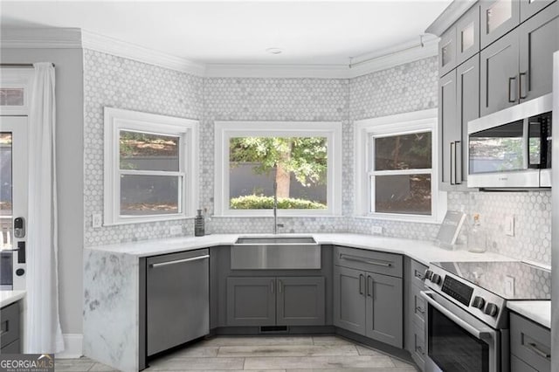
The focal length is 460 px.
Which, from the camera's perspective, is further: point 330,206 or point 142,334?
point 330,206

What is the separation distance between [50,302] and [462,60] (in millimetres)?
3637

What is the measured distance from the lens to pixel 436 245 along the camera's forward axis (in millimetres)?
3783

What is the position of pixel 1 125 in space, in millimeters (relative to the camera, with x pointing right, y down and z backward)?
(-2256, -492, -3711)

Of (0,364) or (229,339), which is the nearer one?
(0,364)

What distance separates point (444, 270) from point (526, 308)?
0.85 metres

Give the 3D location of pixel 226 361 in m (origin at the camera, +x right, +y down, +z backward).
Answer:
(-0.42, 1.41, -3.67)

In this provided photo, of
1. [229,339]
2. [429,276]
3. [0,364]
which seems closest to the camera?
[0,364]

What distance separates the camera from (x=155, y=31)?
3795 mm

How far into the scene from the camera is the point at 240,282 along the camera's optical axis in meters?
4.16

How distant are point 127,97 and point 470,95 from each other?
285 centimetres

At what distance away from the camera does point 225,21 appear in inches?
140

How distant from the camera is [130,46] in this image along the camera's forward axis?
4.09 meters

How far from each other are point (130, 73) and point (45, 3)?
1019mm

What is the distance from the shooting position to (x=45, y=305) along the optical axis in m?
3.68

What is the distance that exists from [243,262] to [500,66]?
260 centimetres

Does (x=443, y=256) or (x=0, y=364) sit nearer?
(x=0, y=364)

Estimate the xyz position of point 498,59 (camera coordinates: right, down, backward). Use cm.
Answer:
(126, -73, -263)

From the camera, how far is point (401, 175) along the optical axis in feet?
14.8

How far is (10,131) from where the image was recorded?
3723 mm

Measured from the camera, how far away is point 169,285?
369 centimetres

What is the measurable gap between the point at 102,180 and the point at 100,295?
967 mm

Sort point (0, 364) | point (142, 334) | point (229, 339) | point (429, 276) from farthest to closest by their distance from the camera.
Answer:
point (229, 339) → point (142, 334) → point (429, 276) → point (0, 364)
